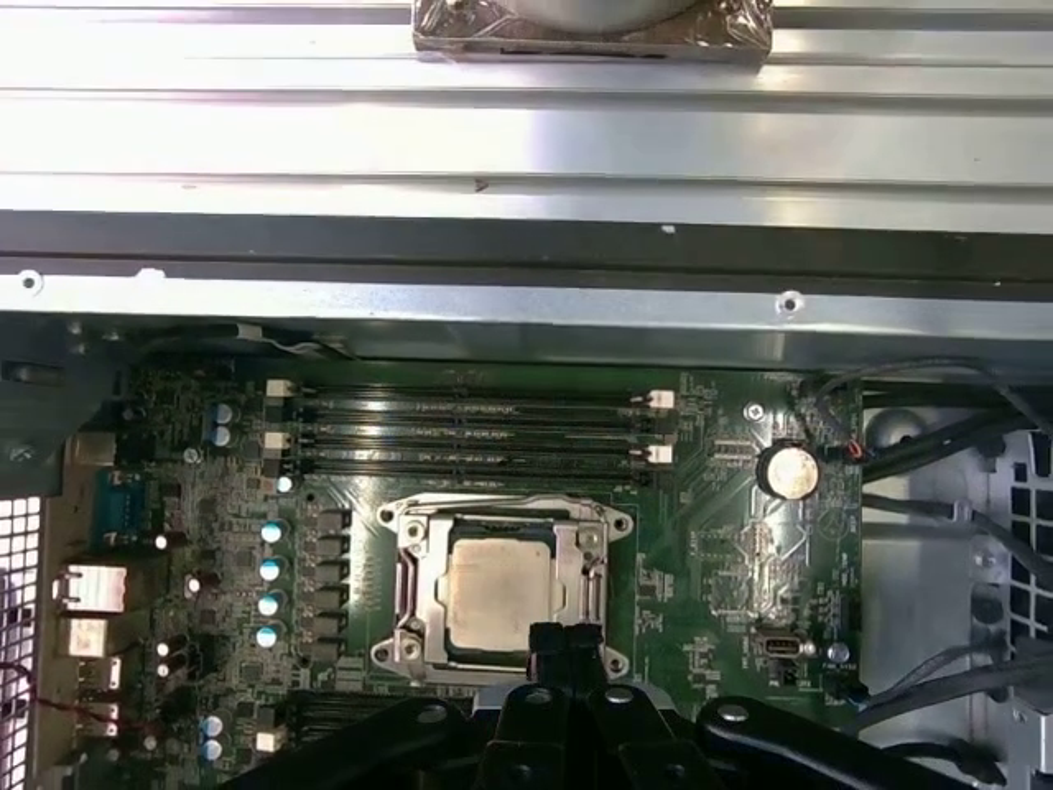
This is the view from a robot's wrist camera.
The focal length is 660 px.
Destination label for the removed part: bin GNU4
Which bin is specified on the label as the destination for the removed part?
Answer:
The label specifies bin GNU4.
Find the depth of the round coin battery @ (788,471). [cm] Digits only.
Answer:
25.5
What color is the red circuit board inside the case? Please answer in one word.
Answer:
Green
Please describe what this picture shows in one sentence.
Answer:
A black gripper is positioned over the open case of a computer, revealing a green circuit board with a processor, memory slots and various cables.
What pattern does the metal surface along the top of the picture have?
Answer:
It has long, parallel horizontal grooves running across it.
